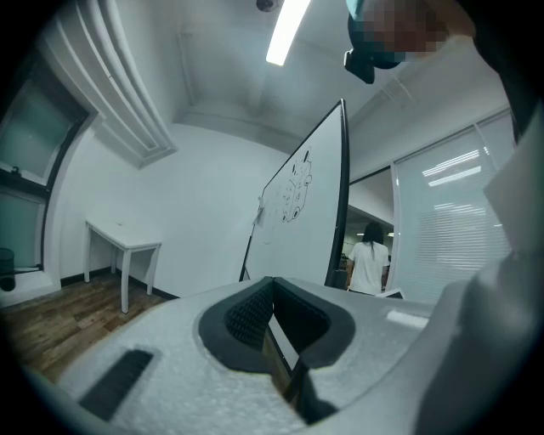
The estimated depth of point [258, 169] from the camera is 5.9 ft.
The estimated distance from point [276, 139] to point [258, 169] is 2.6 ft.
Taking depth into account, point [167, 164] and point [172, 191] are 1.5 ft apart.
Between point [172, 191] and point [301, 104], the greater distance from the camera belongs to point [301, 104].
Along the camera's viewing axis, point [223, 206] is 5.3 ft out.
